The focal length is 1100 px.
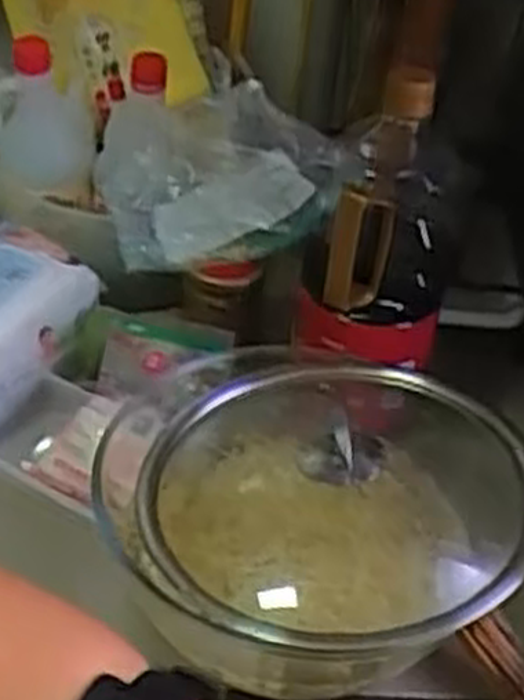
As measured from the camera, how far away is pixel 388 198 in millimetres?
794

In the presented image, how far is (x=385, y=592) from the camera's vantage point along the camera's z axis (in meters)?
0.710

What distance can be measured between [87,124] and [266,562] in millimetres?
444

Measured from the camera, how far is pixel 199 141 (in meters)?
0.868

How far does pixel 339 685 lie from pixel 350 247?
0.344m

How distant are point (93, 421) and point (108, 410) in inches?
0.63

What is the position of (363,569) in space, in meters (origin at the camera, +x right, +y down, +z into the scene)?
(0.067, 0.144, 0.711)

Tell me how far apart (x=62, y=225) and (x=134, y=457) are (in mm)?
237

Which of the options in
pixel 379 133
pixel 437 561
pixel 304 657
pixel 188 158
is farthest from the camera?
pixel 188 158

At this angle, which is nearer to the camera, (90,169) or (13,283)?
(13,283)

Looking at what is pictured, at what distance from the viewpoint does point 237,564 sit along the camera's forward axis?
2.269 feet

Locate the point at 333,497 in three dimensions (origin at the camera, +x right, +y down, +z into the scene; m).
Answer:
(0.047, 0.099, 0.729)

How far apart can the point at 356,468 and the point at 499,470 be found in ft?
0.698

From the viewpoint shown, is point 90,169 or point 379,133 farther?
point 90,169

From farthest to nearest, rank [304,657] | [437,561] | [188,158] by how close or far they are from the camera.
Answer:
[188,158] → [437,561] → [304,657]

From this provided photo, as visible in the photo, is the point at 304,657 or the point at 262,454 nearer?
the point at 304,657

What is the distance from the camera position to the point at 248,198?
874 millimetres

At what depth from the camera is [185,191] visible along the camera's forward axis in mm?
899

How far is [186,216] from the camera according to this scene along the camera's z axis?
89.4 centimetres

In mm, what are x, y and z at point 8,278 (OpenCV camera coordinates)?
(-197, -55, 860)

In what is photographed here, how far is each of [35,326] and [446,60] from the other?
1.294 ft

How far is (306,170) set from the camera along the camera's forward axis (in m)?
0.841

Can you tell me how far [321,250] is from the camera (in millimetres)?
858
